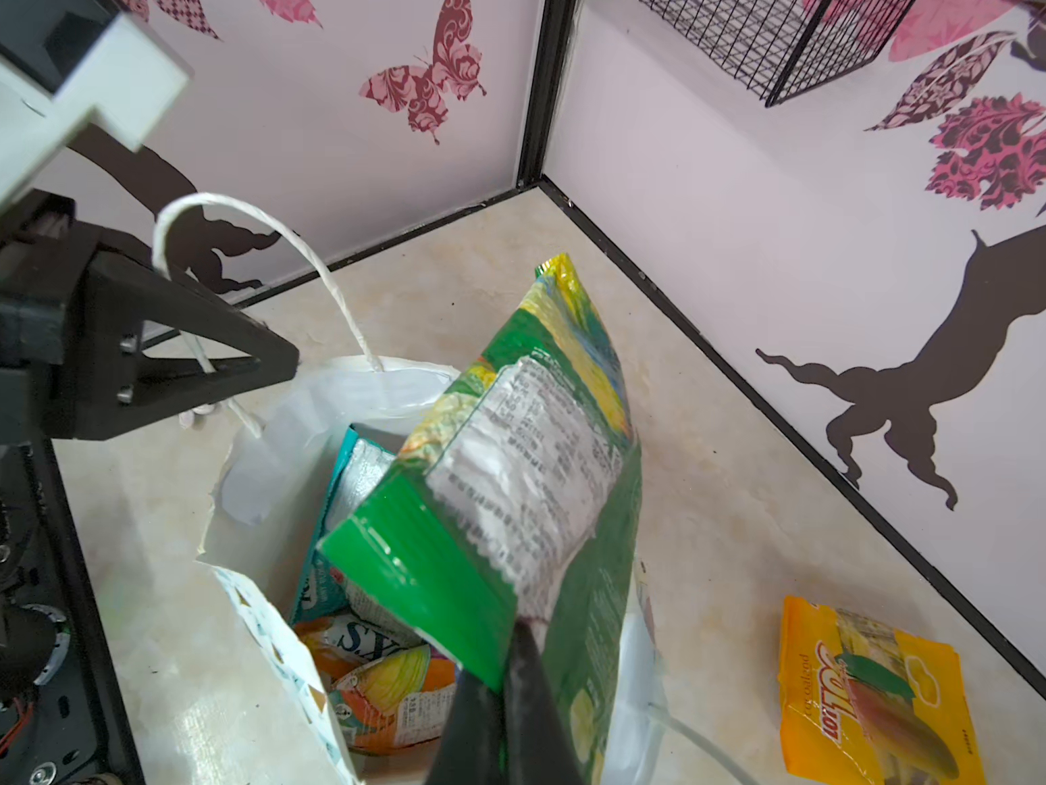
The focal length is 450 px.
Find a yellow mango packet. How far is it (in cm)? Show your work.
Pixel: (877, 730)
Opposite edges: (780, 703), (966, 703)
Apparent size = 966 - 780 = 186 px
True size: about 16.0 cm
Distance = focal length * true size / apparent size = 450 * 16.0 / 186 = 38.7 cm
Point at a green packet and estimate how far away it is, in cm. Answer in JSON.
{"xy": [489, 533], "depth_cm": 8.5}
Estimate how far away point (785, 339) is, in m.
0.574
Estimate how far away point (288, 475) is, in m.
0.259
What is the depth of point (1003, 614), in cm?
49.8
